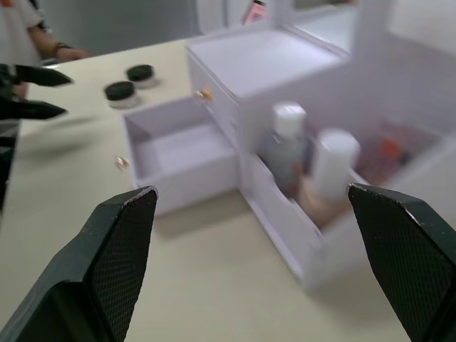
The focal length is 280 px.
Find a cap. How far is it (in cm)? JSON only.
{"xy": [290, 114], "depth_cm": 22.0}
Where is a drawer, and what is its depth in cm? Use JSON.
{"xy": [165, 132], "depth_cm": 39.1}
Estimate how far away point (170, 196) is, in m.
0.296
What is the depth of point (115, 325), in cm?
6.5
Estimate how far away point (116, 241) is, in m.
0.067
